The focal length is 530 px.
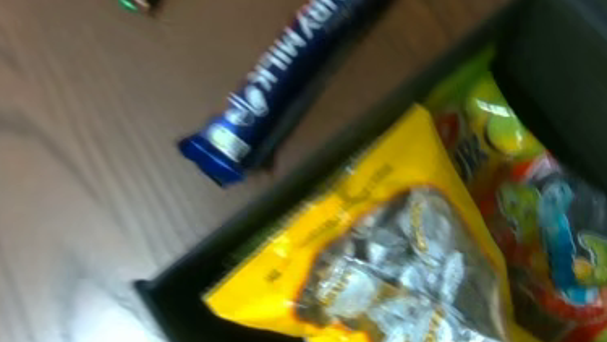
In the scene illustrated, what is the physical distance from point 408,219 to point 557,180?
0.07 m

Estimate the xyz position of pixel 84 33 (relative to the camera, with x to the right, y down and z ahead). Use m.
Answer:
(-0.130, -0.082, 0.310)

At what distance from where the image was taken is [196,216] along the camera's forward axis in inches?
10.88

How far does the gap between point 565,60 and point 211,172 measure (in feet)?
0.51

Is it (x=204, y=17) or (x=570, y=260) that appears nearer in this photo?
(x=570, y=260)

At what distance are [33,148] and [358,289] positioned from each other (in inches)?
8.64

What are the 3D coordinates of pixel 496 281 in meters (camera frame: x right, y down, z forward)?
(0.066, 0.038, 0.184)

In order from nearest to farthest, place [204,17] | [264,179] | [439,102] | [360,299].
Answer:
[360,299]
[439,102]
[264,179]
[204,17]

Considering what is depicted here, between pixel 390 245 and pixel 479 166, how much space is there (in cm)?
6.0

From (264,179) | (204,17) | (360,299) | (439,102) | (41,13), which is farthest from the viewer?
(41,13)

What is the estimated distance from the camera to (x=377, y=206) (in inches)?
7.72

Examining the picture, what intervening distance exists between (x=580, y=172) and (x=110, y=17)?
0.850 feet

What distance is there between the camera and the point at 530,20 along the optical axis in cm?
19.8

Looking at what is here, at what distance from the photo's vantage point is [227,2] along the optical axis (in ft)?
0.97

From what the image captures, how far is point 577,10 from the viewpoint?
181 mm

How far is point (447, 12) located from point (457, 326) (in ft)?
0.53

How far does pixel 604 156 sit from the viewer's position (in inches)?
8.07

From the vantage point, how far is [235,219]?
0.644ft

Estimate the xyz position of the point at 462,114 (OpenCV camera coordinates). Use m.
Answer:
(0.066, -0.023, 0.226)

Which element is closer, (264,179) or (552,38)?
(552,38)

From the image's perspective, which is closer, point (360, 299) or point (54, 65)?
point (360, 299)

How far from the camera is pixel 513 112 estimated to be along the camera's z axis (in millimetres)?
227

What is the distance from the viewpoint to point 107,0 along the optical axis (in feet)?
1.02
